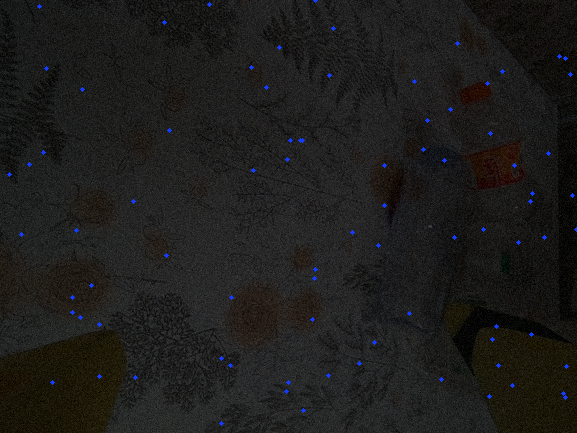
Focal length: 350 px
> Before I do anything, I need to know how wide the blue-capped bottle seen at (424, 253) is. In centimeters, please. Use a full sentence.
A gripper closing on the blue-capped bottle seen at (424, 253) needs an opening of about 5.8cm.
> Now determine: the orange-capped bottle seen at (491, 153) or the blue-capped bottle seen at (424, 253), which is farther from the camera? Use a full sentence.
As for the orange-capped bottle seen at (491, 153) and the blue-capped bottle seen at (424, 253), the farther away is the orange-capped bottle.
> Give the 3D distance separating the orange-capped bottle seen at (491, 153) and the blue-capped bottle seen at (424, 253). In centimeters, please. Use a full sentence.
The direct distance between the orange-capped bottle seen at (491, 153) and the blue-capped bottle seen at (424, 253) works out to 16.2cm.
